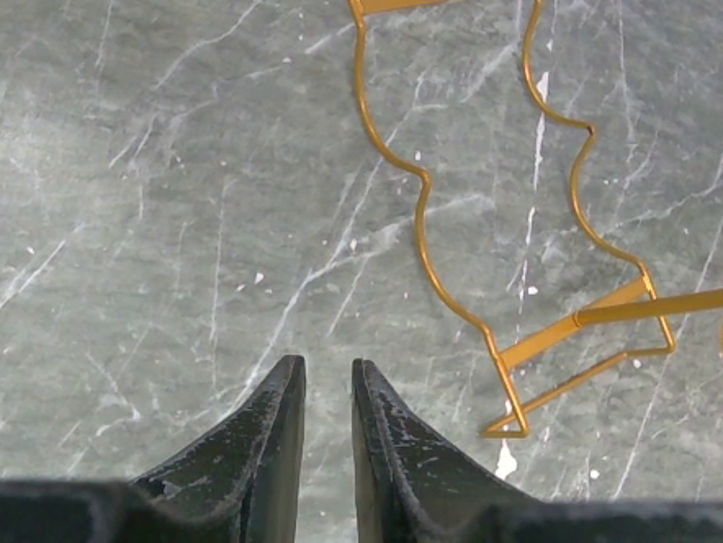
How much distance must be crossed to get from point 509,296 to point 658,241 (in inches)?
6.44

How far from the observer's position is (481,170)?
46.6 cm

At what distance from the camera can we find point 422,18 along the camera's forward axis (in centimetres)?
46.6

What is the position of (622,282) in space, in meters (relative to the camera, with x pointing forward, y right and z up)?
(0.509, 0.205, -0.009)

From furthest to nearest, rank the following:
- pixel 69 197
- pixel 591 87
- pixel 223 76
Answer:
1. pixel 591 87
2. pixel 223 76
3. pixel 69 197

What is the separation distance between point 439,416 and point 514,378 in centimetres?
6.7

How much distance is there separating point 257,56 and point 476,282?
20.9 centimetres

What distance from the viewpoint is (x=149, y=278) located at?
0.35 m

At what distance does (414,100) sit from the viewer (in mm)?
451

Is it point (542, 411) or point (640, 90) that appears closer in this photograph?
point (542, 411)

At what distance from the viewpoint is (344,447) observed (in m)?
0.39

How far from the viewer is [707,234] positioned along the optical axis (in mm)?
562

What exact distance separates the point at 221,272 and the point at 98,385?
0.303ft

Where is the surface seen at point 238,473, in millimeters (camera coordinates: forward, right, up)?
(82, -16, -26)

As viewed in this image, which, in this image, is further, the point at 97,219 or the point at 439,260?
the point at 439,260

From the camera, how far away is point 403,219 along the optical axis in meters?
0.43

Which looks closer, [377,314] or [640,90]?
[377,314]

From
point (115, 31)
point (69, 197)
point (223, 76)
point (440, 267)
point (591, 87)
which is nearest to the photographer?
point (69, 197)

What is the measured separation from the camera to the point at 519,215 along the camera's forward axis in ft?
1.56

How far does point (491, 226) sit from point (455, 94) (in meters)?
0.10

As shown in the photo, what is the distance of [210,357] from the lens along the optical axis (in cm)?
36.1

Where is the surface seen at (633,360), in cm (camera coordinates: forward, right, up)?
(50.2, 21.1, -6.9)

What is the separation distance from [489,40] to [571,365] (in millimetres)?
250
